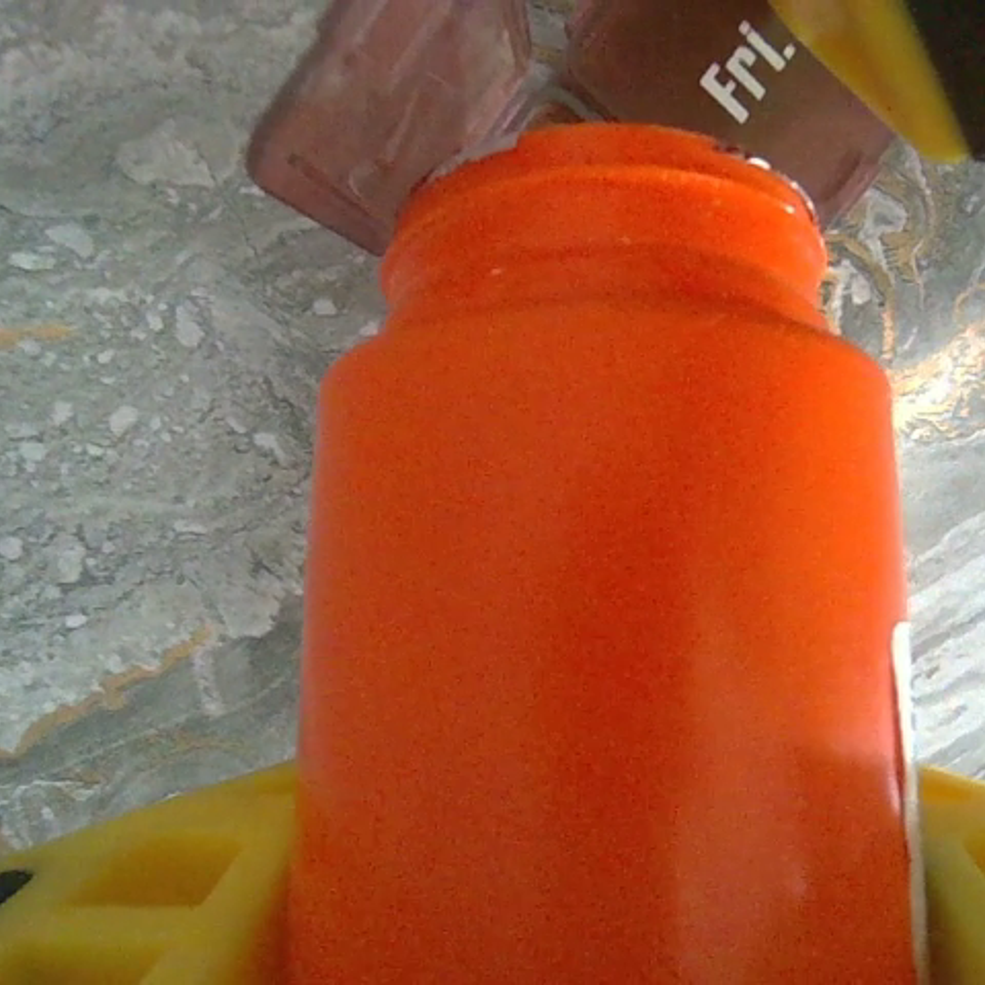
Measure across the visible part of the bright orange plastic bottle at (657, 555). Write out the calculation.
Real span ≈ 4.9 cm
Edge pixels: (310, 555), (899, 555)
Span in pixels = 899 − 310 = 589 px
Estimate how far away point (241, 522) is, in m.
0.12
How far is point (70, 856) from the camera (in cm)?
6.4
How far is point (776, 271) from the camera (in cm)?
6.8
